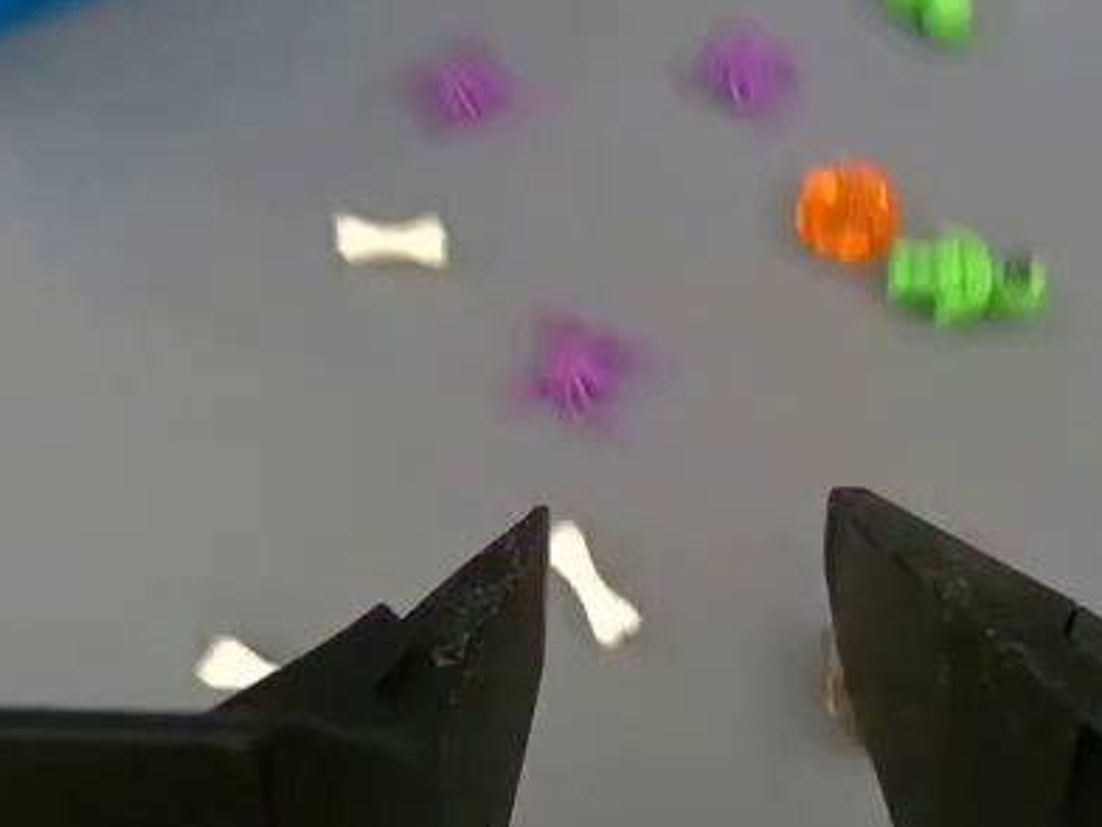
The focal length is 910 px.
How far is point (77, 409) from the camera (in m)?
0.198
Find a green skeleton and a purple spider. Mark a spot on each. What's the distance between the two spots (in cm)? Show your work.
Green skeleton: pixel (962, 282), depth ≈ 20.6 cm
Purple spider: pixel (588, 358), depth ≈ 20.5 cm
Gap in the image plane ≈ 8.7 cm
Depth gap = 20.6 - 20.5 = 0.1 cm
Total distance = √(gap in the image plane² + depth gap²) = √(8.7² + 0.1²) = 8.7 cm
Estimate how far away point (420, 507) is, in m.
0.192
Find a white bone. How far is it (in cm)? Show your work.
Pixel: (369, 240)
Edges: (335, 241), (445, 241)
Size in the image = 445 - 335 = 110 px
Real size ≈ 2.6 cm
Depth = focal length × real size / size in the image = 910 × 2.6 / 110 = 21.5 cm
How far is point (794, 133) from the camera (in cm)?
23.5
